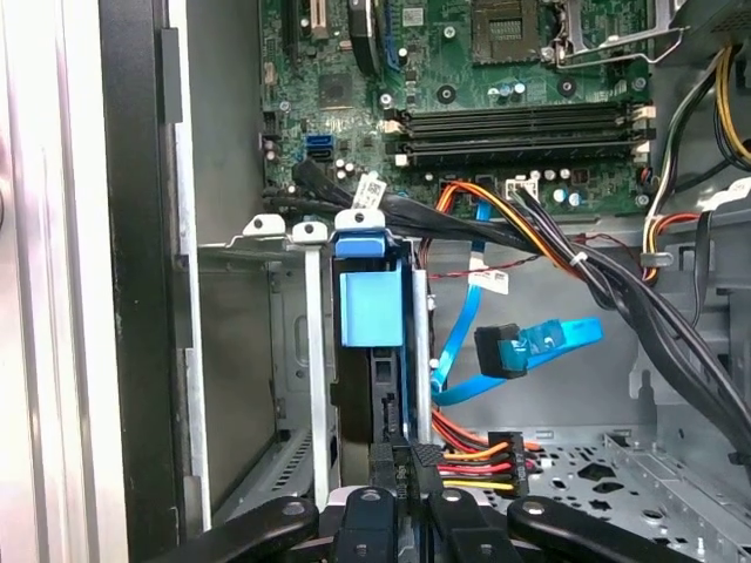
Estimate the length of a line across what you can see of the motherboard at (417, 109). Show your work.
Real size ~ 23.6 cm
Endpoints: (263, 109), (650, 109)
Size in the image = 650 - 263 = 387 px
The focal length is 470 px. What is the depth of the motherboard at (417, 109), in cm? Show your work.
Depth = focal length * real size / size in the image = 470 * 23.6 / 387 = 28.7 cm
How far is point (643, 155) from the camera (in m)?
0.285
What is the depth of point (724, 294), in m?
0.287
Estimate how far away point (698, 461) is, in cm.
25.6
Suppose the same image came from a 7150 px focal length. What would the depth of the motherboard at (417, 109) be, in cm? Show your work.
Depth = focal length * real size / size in the image = 7150 * 23.6 / 387 = 436.0 cm
